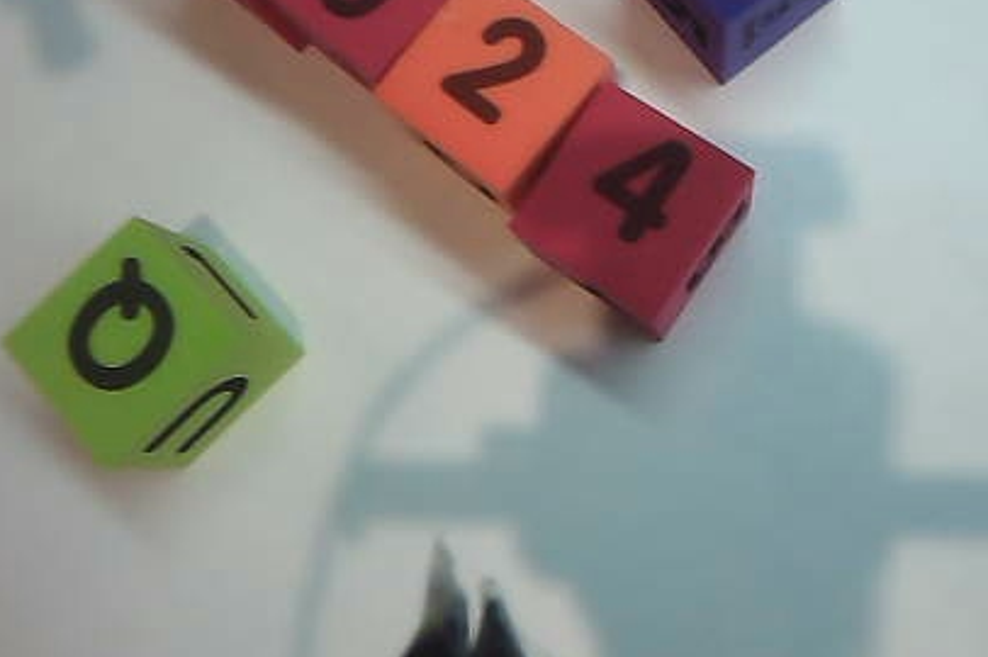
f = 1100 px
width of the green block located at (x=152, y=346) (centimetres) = 6.3
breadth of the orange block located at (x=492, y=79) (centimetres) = 5.1
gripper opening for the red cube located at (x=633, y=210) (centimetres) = 5.4
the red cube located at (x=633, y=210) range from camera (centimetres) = 30.5
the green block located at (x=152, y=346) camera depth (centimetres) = 31.1
